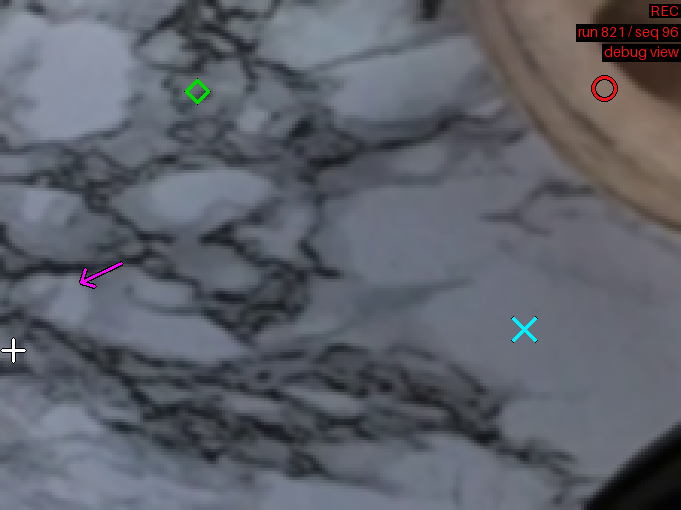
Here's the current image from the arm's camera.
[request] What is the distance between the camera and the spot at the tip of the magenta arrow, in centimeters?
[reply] 14.1 cm.
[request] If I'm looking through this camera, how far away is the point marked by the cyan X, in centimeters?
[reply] 13.6 cm.
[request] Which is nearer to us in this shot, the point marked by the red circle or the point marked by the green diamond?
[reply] The point marked by the red circle.
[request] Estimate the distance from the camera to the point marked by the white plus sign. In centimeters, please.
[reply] 14.2 cm.
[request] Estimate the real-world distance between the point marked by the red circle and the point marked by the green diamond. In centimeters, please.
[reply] 7.8 cm.
